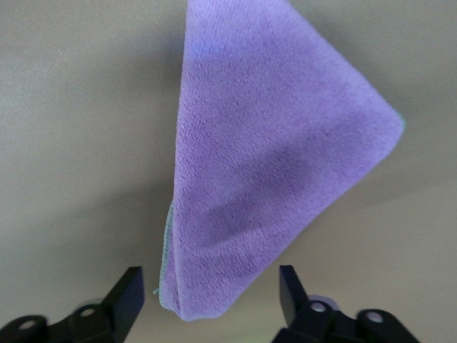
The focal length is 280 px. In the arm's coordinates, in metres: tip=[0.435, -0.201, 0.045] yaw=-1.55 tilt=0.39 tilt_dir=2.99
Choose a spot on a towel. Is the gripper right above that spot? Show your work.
Towel: at (283, 125)
Spot straight below the gripper: (217, 239)
Offset right in the image ≈ 0.041 m
Offset up in the image ≈ 0.076 m
Image right, in the arm's axes = (cos(yaw), sin(yaw)) = (cos(-1.55), sin(-1.55)) = (0.021, -1.000)
Image up, in the arm's axes = (-sin(yaw), cos(yaw)) = (1.000, 0.021)
Move = offset right × image right + offset up × image up = 0.041 × (0.021, -1.000) + 0.076 × (1.000, 0.021) = (0.077, -0.039) m
Target = tip + move = (0.435, -0.201) + (0.077, -0.039) = (0.512, -0.240) m
Distance to move = √(0.077² + (-0.039)²) = 0.086 m
Lined up (within 0.02 m)? 0.086 ≥ 0.02, so no
